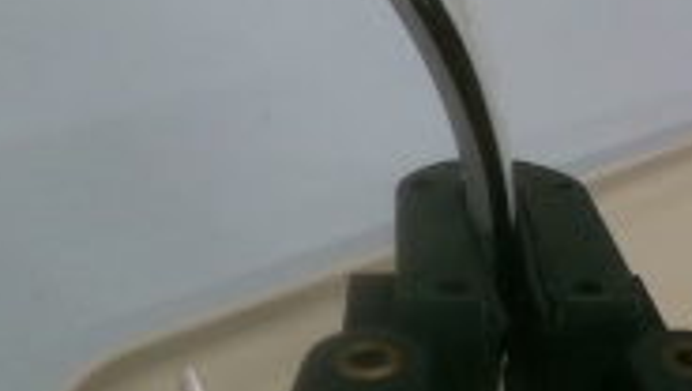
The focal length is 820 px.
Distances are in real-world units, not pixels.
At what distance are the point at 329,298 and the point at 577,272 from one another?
141 millimetres

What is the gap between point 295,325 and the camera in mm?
210

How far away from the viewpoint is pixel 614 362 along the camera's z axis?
0.07 metres

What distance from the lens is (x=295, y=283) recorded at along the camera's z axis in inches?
8.18

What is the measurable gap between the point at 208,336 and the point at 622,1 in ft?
0.80

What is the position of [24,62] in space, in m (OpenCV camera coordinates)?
(-0.084, -0.035, 0.221)

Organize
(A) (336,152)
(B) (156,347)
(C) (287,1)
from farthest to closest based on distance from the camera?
(C) (287,1) > (A) (336,152) > (B) (156,347)

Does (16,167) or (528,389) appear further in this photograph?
(16,167)

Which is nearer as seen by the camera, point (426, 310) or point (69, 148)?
point (426, 310)

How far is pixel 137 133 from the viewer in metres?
0.22

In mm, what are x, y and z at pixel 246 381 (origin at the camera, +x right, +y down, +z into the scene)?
(-23, 44, 198)

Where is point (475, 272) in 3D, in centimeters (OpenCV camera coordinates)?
(1.3, 0.8, 8.3)

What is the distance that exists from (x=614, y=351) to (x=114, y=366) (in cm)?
13.2

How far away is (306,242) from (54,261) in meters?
0.07

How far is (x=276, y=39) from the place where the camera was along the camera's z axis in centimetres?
25.9

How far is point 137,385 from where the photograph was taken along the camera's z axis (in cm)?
18.8

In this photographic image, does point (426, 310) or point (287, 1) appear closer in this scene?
point (426, 310)

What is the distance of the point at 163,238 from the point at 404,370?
0.15m

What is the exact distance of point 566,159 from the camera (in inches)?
11.16

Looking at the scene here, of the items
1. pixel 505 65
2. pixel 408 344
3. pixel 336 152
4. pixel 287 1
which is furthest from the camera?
pixel 505 65

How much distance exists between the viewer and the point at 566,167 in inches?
11.07

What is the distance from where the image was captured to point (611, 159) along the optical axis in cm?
29.3
